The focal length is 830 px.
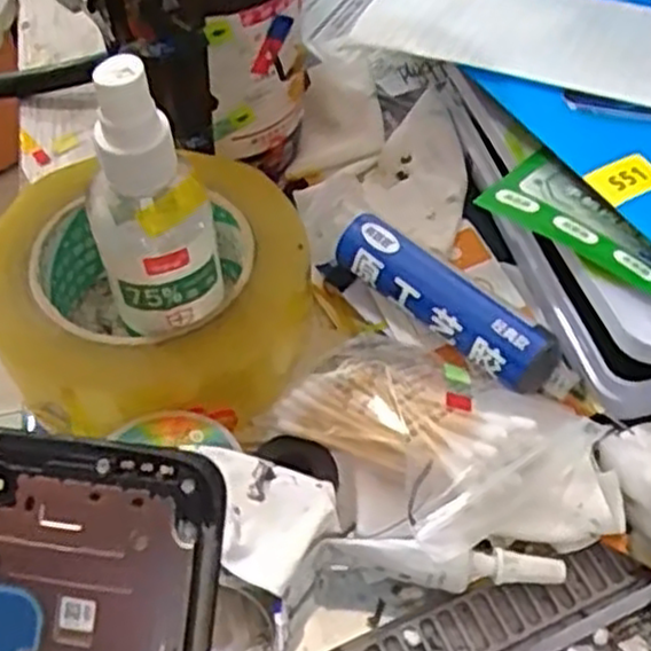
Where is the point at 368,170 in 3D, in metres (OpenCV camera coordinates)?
(0.020, -0.071, 0.377)

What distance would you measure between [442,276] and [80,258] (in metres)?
0.150

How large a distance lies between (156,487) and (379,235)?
18.4 centimetres

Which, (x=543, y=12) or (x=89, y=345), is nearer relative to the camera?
(x=89, y=345)

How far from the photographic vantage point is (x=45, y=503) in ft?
0.494

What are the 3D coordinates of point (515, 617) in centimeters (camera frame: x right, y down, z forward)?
(6.2, 9.5, 27.2)

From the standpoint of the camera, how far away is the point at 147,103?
0.231 meters

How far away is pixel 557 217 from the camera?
299 millimetres

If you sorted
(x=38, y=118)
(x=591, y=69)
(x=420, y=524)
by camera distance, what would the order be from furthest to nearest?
(x=38, y=118)
(x=591, y=69)
(x=420, y=524)

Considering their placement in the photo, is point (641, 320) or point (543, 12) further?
point (543, 12)

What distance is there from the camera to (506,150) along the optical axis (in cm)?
33.7

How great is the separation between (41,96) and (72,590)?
1.166ft

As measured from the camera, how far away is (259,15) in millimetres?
321

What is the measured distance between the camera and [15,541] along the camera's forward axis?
15.1 centimetres

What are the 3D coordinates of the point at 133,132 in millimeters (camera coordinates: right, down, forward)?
(-54, -54, 232)

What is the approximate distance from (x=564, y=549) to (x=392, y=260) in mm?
117

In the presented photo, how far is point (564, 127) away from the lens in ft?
1.074

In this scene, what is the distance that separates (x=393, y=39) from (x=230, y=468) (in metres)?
0.204

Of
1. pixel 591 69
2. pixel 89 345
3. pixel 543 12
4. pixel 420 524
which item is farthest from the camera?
pixel 543 12

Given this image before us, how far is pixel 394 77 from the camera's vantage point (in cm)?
41.2

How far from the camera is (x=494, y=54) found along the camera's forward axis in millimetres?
356

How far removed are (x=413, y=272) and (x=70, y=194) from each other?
139 mm

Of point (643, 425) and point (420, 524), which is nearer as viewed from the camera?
point (420, 524)
